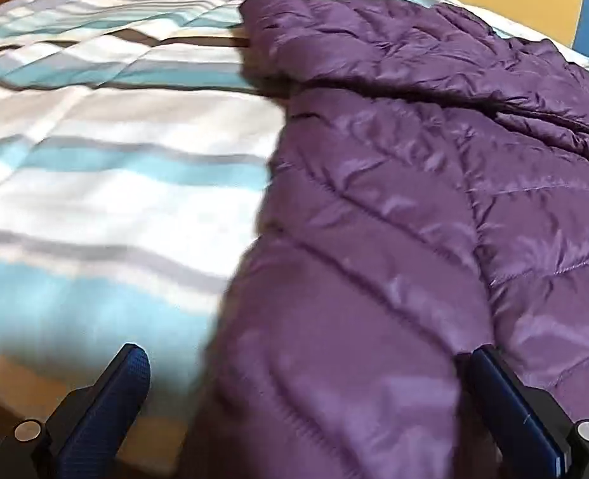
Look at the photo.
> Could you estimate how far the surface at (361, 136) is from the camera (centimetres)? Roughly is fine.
18 centimeters
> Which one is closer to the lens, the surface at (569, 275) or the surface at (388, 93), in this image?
the surface at (569, 275)
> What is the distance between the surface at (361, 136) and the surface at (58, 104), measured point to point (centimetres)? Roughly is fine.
21 centimeters
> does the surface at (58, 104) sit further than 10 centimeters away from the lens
yes
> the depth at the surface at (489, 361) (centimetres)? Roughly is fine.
9 centimeters
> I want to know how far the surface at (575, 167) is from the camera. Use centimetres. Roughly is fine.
19 centimeters
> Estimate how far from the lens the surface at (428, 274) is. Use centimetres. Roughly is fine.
13 centimeters
